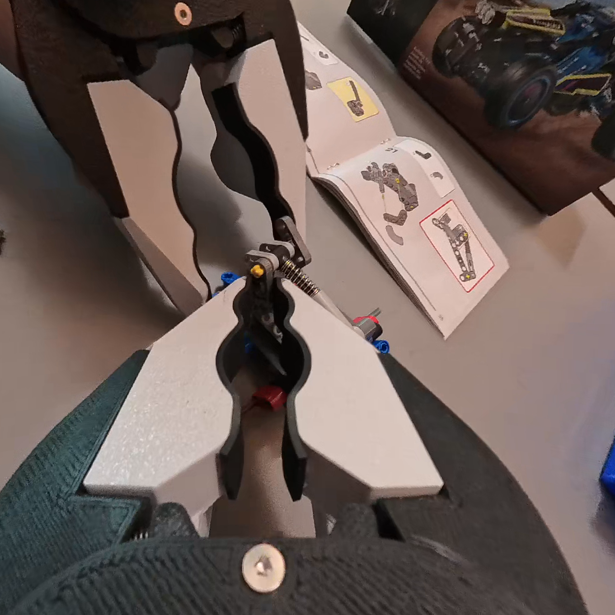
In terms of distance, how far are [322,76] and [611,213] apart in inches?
12.83

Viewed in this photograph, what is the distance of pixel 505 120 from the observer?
1.051ft

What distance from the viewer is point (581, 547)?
0.737 ft

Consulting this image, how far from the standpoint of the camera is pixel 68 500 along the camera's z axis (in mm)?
56

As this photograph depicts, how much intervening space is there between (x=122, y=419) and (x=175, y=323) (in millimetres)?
101

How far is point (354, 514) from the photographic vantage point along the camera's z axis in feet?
0.195

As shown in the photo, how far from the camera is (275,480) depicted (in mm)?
161

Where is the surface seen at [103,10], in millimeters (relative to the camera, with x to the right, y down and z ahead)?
(-60, -85, 99)

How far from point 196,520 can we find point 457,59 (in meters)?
0.368

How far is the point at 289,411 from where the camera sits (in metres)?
0.078

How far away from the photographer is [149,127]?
119 millimetres

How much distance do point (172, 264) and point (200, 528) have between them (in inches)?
3.86

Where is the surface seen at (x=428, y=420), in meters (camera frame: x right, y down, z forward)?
(0.024, 0.024, 0.079)

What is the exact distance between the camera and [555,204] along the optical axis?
1.111ft

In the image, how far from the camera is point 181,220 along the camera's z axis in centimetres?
13.4

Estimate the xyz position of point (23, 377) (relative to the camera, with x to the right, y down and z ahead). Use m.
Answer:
(-0.114, 0.028, 0.131)
